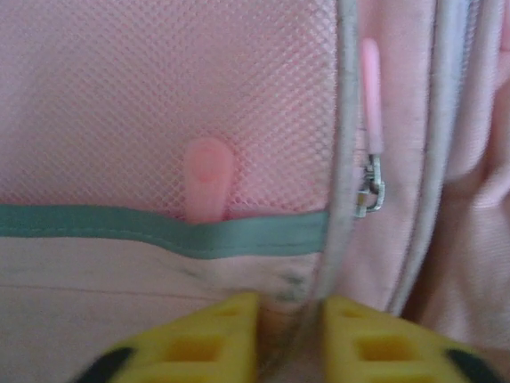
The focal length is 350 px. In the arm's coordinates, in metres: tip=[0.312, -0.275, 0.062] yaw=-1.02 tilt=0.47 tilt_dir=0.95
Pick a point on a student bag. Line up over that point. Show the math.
Student bag: pixel (133, 76)
Where the gripper would land: (288, 312)
Error right in the picture ~ -0.036 m
Error up in the picture ~ 0.061 m
Picture right, in the arm's axes = (cos(yaw), sin(yaw)) = (cos(-1.02), sin(-1.02)) = (0.523, -0.852)
Picture up, in the arm's axes = (-sin(yaw), cos(yaw)) = (0.852, 0.523)
Move = error right * picture right + error up * picture up = -0.036 * (0.523, -0.852) + 0.061 * (0.852, 0.523) = (0.033, 0.063) m
Goal = tip + move = (0.312, -0.275) + (0.033, 0.063) = (0.345, -0.212) m
Length of the move = sqrt(0.033**2 + 0.063**2) = 0.071 m
Lined up to begin with (within 0.02 m)? 0.071 >= 0.02, so no
